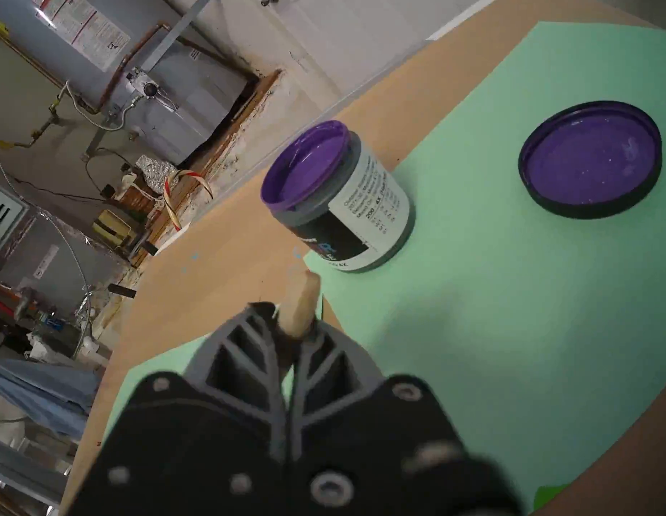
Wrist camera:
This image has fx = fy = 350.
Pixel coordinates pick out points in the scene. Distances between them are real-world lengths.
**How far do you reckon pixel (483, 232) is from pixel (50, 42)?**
177.9 cm

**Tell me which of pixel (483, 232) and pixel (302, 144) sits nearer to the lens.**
pixel (483, 232)

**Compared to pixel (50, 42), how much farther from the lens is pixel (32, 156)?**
38.1 cm

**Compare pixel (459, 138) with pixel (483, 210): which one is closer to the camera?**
pixel (483, 210)

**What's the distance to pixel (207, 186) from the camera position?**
134.1 cm

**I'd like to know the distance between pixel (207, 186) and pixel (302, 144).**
122.5 cm

